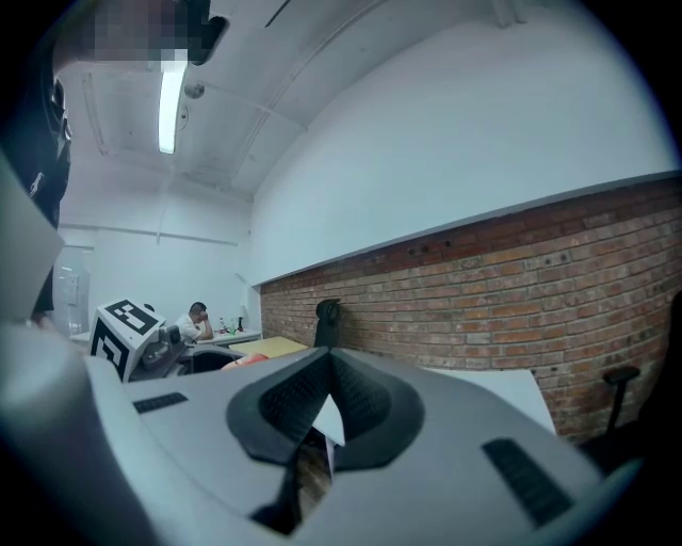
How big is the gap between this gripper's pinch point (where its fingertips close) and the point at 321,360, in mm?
13

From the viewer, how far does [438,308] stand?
70.0 centimetres

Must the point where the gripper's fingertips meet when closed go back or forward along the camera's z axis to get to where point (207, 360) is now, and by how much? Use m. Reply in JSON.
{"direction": "forward", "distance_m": 0.053}

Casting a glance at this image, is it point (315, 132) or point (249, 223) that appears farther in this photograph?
point (249, 223)

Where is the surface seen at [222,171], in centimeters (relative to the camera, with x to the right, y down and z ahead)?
(-167.4, -145.1, 178.0)

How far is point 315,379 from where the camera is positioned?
3.44 inches

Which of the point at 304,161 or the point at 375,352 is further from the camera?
the point at 304,161

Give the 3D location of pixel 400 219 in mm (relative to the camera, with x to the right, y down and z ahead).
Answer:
(291, -257, 725)

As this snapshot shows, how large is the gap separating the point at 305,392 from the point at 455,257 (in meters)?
0.824

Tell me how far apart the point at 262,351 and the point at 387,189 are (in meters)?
1.440

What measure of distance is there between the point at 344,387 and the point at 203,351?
195 mm

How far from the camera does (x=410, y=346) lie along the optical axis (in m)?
0.771

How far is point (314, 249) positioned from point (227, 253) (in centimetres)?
159.5

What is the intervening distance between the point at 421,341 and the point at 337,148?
140.9 cm

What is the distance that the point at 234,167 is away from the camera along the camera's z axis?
178.8 centimetres

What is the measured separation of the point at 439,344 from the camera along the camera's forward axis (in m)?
0.673

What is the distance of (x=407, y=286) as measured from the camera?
820 mm

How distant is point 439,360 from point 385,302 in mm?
422

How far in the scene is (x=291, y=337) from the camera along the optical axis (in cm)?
153.5

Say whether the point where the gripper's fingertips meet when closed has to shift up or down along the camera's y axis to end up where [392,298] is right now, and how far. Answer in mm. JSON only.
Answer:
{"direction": "down", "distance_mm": 89}

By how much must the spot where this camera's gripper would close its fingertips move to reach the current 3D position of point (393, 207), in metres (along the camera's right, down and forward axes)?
(0.278, -0.379, 0.644)

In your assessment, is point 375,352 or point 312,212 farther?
point 312,212

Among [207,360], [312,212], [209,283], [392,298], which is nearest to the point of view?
[207,360]

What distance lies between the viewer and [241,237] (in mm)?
2151

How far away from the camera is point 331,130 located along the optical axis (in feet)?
3.682

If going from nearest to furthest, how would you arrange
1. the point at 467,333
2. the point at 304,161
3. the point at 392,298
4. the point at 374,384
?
the point at 374,384, the point at 467,333, the point at 392,298, the point at 304,161

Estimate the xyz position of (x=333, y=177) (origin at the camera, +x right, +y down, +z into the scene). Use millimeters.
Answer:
(-47, -688, 1069)
